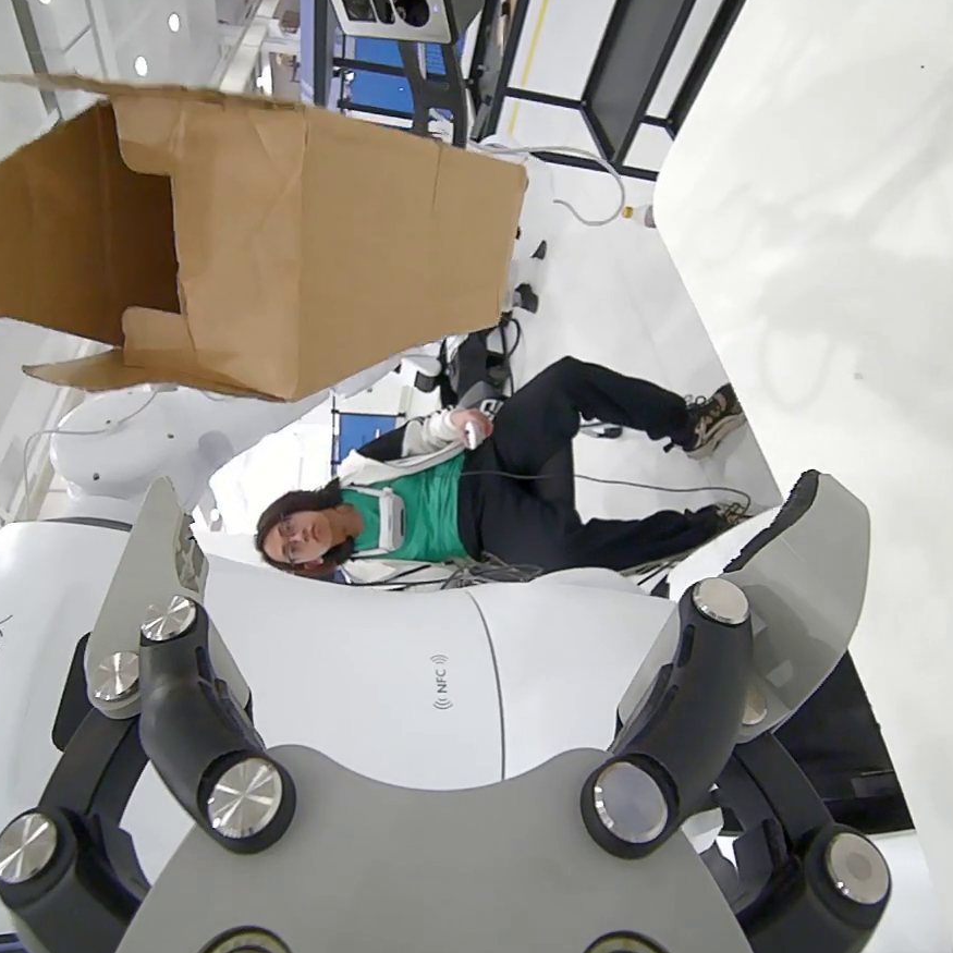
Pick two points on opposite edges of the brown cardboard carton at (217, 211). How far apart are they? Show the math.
Physical size: about 8.2 cm
Edges: (200, 387), (229, 94)
Size in pixels = sqrt((229 - 200)^2 + (387 - 94)^2) = 294 px
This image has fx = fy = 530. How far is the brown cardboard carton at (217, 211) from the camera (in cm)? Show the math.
Depth = focal length * physical size / size in pixels = 530 * 8.2 / 294 = 14.8 cm
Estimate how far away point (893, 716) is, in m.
0.276
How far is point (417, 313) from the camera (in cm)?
20.6
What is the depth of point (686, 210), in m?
0.479
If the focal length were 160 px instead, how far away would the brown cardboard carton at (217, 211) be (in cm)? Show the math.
Depth = focal length * physical size / size in pixels = 160 * 8.2 / 294 = 4.5 cm
